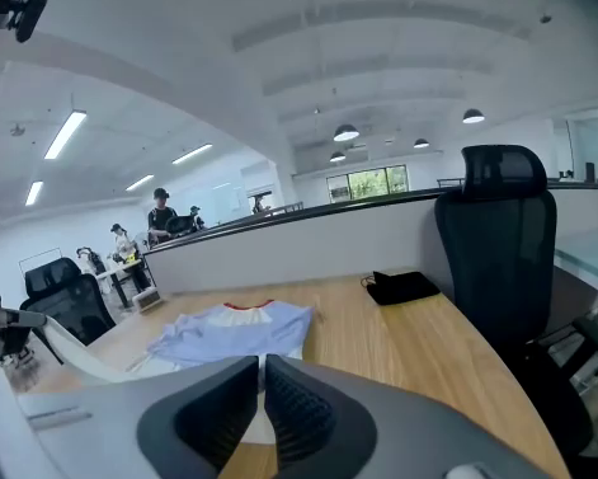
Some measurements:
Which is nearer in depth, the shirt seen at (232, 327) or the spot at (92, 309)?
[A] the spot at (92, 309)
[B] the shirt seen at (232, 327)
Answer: [B]
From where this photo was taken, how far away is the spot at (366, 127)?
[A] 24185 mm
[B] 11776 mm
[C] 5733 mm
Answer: [C]
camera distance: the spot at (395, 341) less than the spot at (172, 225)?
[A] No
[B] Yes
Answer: [B]
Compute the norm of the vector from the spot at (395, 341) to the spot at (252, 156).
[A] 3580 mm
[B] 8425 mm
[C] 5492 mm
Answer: [C]
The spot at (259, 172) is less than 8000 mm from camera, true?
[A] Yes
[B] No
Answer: [A]
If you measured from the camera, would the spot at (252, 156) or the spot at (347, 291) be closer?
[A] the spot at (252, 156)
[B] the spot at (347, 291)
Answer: [B]
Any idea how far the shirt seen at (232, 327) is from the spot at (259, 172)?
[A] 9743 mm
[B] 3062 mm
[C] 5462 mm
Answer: [C]
